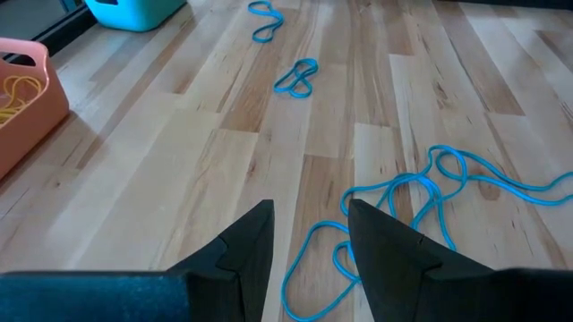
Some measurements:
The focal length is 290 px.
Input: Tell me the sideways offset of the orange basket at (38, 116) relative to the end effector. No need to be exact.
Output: Left: 219 millimetres.
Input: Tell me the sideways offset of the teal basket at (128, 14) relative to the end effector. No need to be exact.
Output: Left: 215 millimetres.
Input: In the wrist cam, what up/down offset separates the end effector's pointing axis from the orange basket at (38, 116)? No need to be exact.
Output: Up: 10 millimetres.
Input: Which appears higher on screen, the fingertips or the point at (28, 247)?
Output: The fingertips.
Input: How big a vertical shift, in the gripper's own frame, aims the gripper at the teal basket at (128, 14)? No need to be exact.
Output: Up: 109 millimetres.
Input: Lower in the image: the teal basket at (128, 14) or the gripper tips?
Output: The gripper tips.
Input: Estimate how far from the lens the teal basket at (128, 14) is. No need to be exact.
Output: 366 millimetres.
